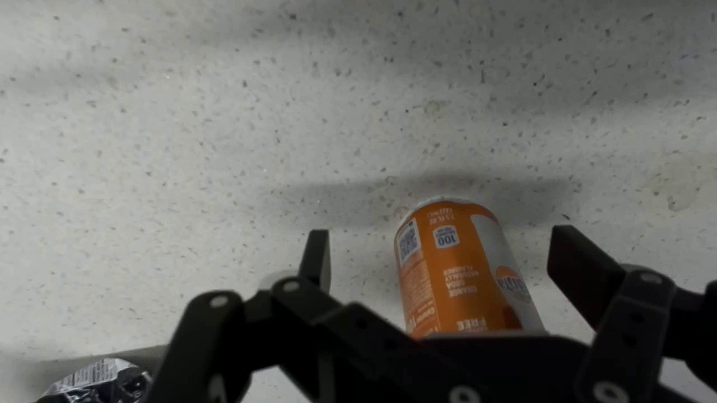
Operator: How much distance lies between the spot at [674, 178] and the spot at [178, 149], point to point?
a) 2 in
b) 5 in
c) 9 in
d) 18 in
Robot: c
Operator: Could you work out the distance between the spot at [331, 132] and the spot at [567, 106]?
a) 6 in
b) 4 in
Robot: b
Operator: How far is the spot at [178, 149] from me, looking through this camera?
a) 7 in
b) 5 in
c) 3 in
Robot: a
